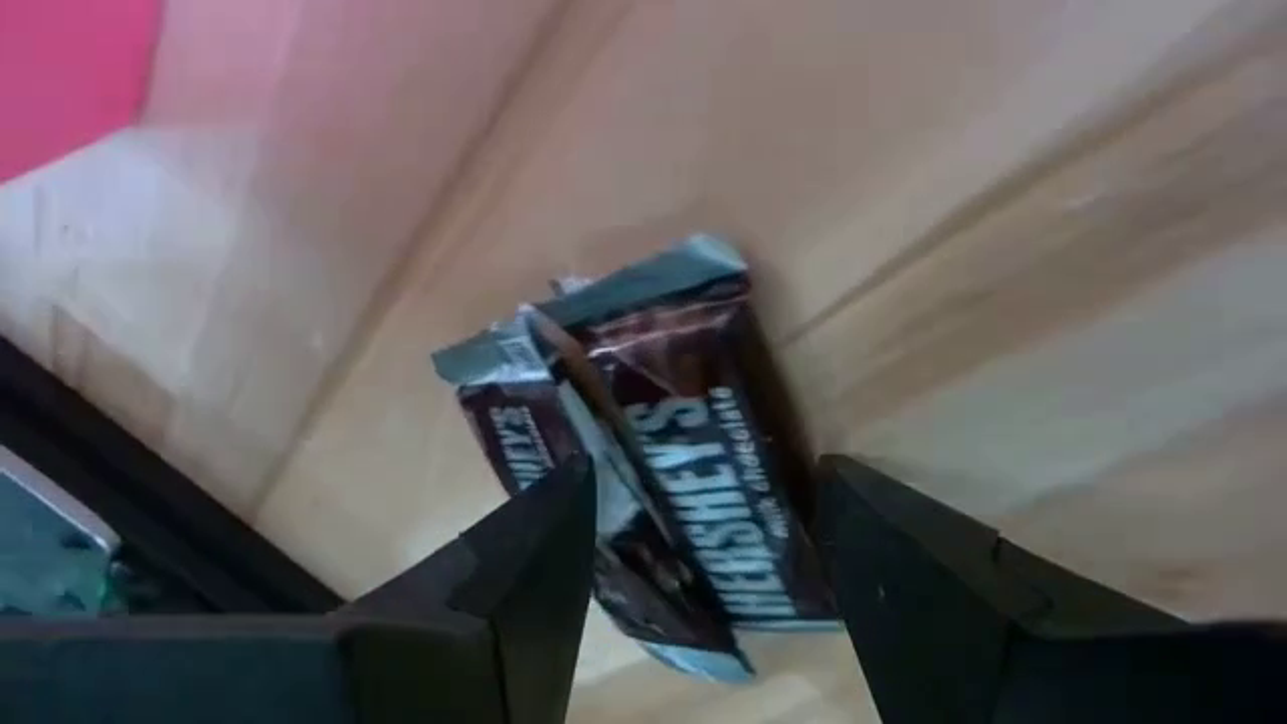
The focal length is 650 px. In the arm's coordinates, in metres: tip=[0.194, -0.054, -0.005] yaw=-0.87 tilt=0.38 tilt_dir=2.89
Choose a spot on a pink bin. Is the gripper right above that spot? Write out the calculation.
Pink bin: pixel (77, 43)
Spot straight below the gripper: (710, 478)
Error right in the image ≈ -0.103 m
Error up in the image ≈ 0.064 m
Image right, in the arm's axes = (cos(yaw), sin(yaw)) = (cos(-0.87), sin(-0.87)) = (0.645, -0.764)
Image up, in the arm's axes = (-sin(yaw), cos(yaw)) = (0.764, 0.645)
Move = error right × image right + error up × image up = -0.103 × (0.645, -0.764) + 0.064 × (0.764, 0.645) = (-0.018, 0.120) m
New position = tip + move = (0.194, -0.054) + (-0.018, 0.120) = (0.176, 0.066) m
Distance to move = √((-0.018)² + 0.120²) = 0.121 m
Lined up (within 0.02 m)? 0.121 ≥ 0.02, so no
